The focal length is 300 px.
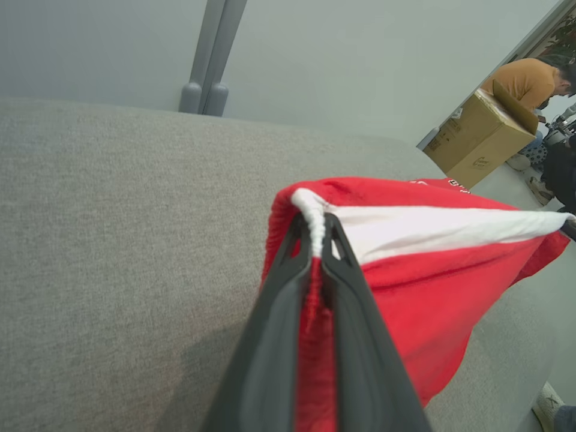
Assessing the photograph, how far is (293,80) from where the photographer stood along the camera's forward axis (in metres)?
0.692

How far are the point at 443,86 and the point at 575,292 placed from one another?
1155 mm

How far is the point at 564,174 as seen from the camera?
4.883 ft

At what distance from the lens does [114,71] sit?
19.95 inches

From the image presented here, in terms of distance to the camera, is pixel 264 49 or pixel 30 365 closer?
pixel 30 365

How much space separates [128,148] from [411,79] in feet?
2.598

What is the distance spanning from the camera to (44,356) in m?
0.164

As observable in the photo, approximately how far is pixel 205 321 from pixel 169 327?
0.024m

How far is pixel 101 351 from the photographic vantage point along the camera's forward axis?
0.579ft

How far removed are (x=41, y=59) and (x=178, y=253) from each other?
1.449ft

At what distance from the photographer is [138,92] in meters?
0.555

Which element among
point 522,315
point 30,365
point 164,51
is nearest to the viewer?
point 30,365

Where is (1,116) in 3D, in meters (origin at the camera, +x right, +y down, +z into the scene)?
(-0.234, -0.082, 0.241)

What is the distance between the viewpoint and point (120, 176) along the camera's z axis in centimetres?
25.0

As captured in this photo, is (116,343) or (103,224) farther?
(103,224)

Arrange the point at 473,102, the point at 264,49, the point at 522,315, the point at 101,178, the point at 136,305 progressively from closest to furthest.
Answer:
the point at 136,305, the point at 101,178, the point at 522,315, the point at 264,49, the point at 473,102

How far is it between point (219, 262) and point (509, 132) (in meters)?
1.120

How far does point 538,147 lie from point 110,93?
228.5cm

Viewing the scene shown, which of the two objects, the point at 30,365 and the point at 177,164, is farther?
the point at 177,164

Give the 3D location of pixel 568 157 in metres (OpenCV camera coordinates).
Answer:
(1.565, -0.326, 1.494)

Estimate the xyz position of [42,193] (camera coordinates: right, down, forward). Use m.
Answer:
(-0.175, -0.016, 0.215)

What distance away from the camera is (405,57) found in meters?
0.732

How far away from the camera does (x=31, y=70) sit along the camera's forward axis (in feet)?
1.455
